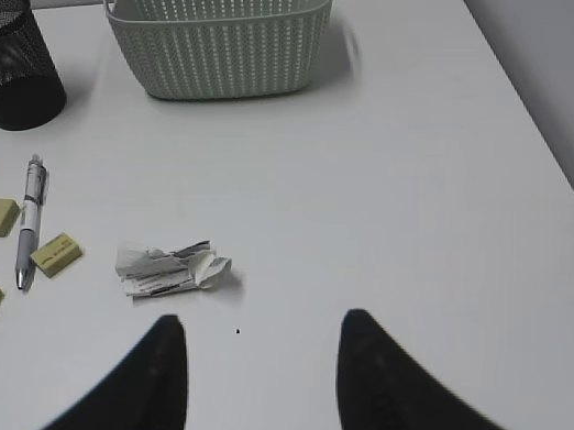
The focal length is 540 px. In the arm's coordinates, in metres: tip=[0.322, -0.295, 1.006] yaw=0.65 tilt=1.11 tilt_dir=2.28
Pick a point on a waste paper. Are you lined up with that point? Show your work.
Waste paper: pixel (170, 269)
Going straight down, the gripper lands: below the image
Gap right in the image ≈ -0.083 m
Gap up in the image ≈ 0.174 m
Image right, in the arm's axes = (cos(yaw), sin(yaw)) = (cos(0.65), sin(0.65)) = (0.796, 0.605)
Image up, in the arm's axes = (-sin(yaw), cos(yaw)) = (-0.605, 0.796)
Move = gap right × image right + gap up × image up = -0.083 × (0.796, 0.605) + 0.174 × (-0.605, 0.796) = (-0.171, 0.088) m
New position = tip + move = (0.322, -0.295) + (-0.171, 0.088) = (0.151, -0.207) m
Distance to move = √((-0.171)² + 0.088²) = 0.192 m
Lined up (within 0.02 m)? 0.192 ≥ 0.02, so no
